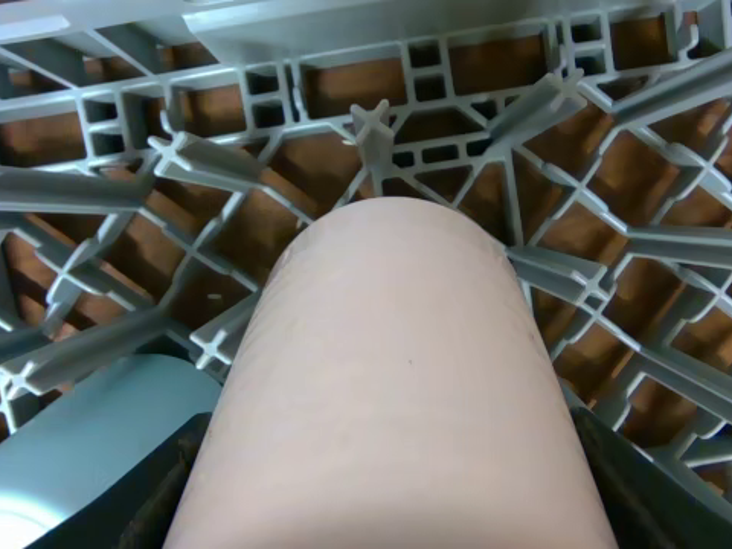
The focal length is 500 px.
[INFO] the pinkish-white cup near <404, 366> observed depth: 2.7 inches
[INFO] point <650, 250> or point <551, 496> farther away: Point <650, 250>
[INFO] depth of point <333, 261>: 3.5 inches
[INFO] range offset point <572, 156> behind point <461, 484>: 6.1 inches
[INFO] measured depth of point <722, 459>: 8.2 inches
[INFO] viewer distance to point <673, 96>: 6.2 inches
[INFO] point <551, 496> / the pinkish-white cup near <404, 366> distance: 1.0 inches
